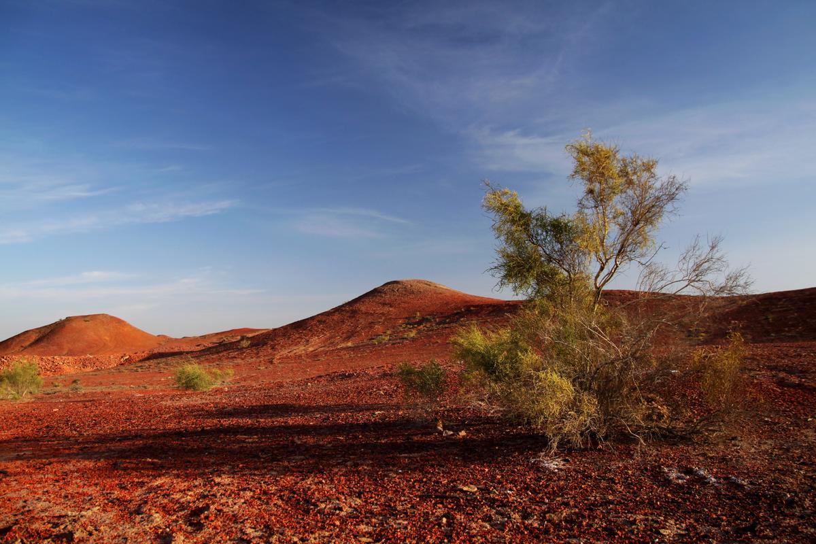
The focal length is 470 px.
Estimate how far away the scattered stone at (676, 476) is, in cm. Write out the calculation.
Edge pixels: (661, 468), (687, 481)
Physical size ≈ 36.9 cm
Size in pixels = √((687 − 661)² + (481 − 468)²) = 29 px
Distance from the camera = focal length × physical size / size in pixels = 470 × 36.9 / 29 = 598.0 cm
